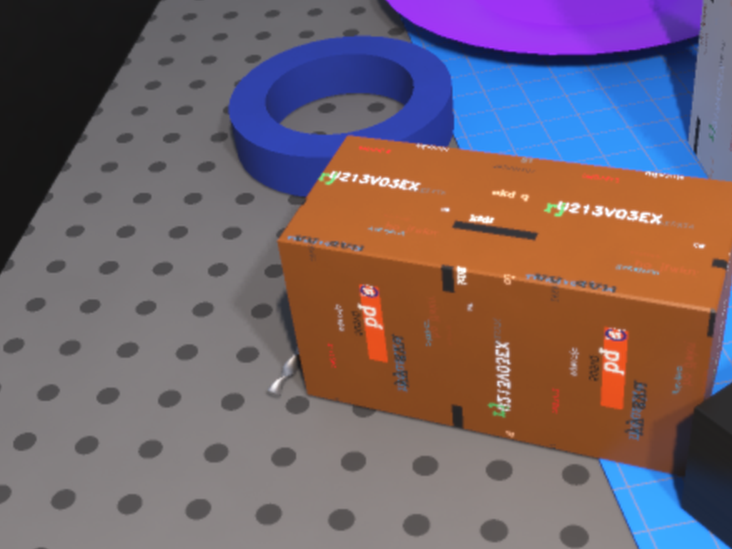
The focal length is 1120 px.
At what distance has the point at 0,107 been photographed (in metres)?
0.877

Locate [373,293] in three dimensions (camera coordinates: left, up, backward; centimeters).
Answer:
(-0.3, -0.7, -39.6)

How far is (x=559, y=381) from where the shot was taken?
39.0 centimetres

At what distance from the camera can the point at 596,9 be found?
25.58 inches

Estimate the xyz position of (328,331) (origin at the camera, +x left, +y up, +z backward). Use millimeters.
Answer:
(14, -21, -418)

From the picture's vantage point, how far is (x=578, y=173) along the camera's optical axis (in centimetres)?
40.6

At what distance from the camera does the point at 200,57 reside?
671mm

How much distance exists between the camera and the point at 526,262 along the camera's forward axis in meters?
0.372

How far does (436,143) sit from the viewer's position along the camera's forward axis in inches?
21.90

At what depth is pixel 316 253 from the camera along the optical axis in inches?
15.47

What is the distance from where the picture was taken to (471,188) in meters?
0.406

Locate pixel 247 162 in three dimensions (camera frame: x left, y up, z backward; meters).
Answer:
(0.060, 0.056, -0.565)
